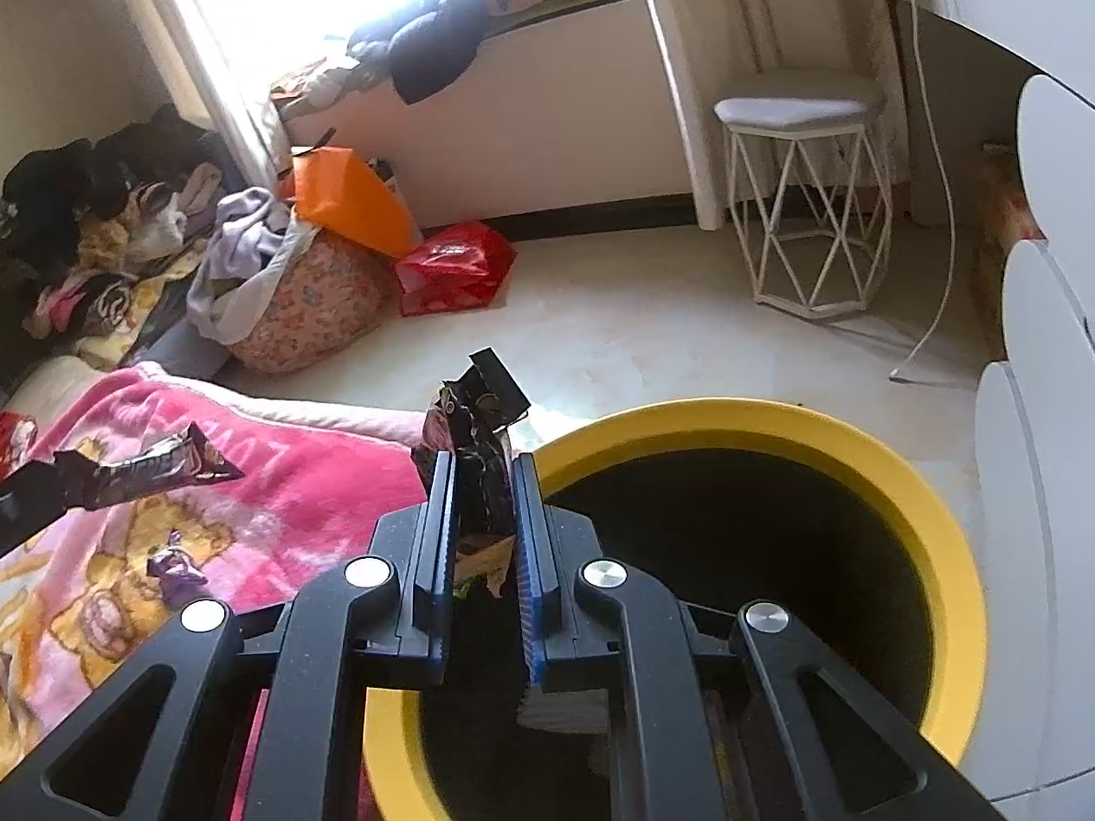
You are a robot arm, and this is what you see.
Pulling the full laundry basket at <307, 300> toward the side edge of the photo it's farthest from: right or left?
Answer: right
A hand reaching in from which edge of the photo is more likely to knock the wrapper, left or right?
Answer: left
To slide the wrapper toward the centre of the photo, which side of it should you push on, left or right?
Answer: left
